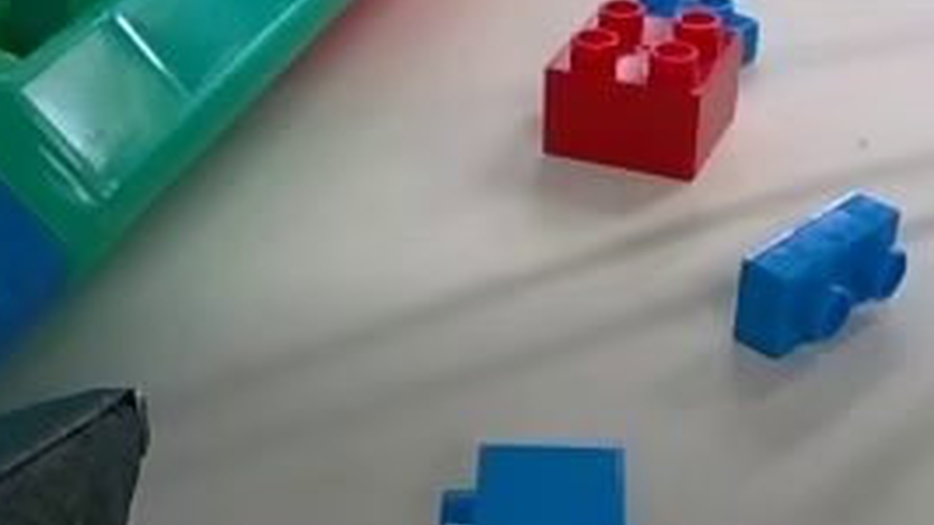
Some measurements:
If the arm was aimed at the small blue block at pixel [837, 264] but stopped at the red block at pixel [641, 92], on which side of its target did it miss, left or right?
[A] left
[B] right
A
Suppose a gust pushed the small blue block at pixel [837, 264] leftward in the camera's view. Would that bring it nearer to the red block at pixel [641, 92] side to side?
[A] yes
[B] no
A
